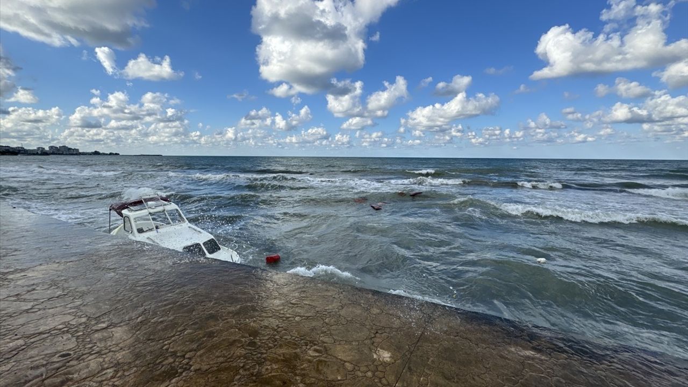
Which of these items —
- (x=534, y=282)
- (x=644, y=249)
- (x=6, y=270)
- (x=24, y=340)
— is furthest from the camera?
(x=644, y=249)

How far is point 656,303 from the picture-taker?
264 inches

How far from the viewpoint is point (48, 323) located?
2879 mm

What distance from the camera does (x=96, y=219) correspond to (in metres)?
14.9

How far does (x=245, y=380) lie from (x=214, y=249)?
7.33 meters

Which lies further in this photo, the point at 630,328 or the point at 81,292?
the point at 630,328

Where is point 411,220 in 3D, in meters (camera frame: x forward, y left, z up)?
(14.66, -3.48, -1.40)

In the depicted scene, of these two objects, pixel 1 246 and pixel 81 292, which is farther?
pixel 1 246

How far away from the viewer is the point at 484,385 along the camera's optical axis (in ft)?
7.09

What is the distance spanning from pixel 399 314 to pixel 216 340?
1.82 meters

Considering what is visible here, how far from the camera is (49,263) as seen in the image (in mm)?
4605

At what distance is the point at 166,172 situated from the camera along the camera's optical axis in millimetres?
47562

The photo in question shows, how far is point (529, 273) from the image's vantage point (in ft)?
26.7

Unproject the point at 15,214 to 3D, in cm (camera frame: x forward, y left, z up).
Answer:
(912, 1055, -68)

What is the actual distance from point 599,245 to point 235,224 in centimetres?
1591

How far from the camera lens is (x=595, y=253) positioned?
388 inches

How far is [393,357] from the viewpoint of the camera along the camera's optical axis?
242 cm

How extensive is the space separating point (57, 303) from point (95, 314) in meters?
0.71

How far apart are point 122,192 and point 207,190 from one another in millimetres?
6543

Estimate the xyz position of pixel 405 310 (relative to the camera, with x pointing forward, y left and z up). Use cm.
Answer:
(316, -68, -131)

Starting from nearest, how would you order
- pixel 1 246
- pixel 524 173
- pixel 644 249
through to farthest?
pixel 1 246 < pixel 644 249 < pixel 524 173

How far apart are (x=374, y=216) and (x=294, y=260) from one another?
699 cm

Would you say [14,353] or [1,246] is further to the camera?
[1,246]
